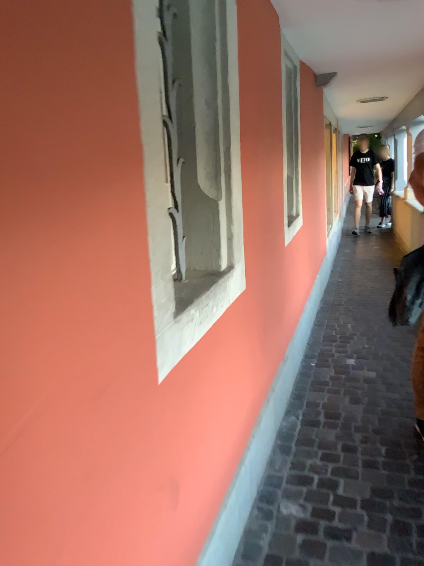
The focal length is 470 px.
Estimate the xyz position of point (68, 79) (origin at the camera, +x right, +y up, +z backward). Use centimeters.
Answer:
(-22, 31, -73)

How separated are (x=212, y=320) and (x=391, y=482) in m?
1.13

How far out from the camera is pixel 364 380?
2918 mm

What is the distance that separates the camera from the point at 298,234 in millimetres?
3426

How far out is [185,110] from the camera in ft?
5.26

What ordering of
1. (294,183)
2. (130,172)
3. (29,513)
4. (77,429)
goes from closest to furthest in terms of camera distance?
(29,513) < (77,429) < (130,172) < (294,183)

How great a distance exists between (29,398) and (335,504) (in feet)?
5.28

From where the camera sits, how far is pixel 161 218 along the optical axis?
106 centimetres

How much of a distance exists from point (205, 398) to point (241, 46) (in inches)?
49.1

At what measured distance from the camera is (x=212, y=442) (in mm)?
1517

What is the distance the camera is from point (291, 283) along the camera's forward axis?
307 cm

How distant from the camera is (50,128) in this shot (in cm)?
69

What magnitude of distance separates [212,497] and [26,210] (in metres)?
1.19

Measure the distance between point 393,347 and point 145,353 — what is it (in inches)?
111

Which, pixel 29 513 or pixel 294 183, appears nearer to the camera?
pixel 29 513

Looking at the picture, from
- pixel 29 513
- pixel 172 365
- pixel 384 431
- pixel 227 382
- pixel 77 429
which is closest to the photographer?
pixel 29 513

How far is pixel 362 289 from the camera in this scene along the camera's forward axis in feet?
16.1

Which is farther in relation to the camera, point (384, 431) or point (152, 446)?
point (384, 431)

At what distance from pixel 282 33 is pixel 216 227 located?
1.58m

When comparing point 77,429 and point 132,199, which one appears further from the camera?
point 132,199

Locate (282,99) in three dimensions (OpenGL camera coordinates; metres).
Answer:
(0.47, 1.17, -3.10)

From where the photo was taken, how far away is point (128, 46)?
90cm

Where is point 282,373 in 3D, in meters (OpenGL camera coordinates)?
(0.42, -0.57, -2.75)
